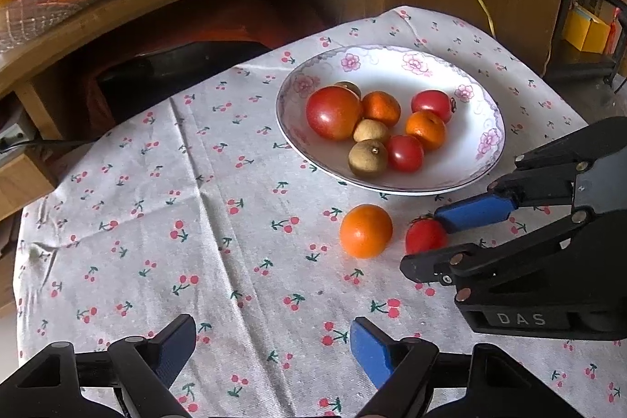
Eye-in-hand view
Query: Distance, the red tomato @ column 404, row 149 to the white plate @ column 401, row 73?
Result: 11.9 centimeters
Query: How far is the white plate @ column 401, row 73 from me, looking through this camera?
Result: 27.9 centimeters
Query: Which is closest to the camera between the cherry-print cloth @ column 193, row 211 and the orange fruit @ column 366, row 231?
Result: the orange fruit
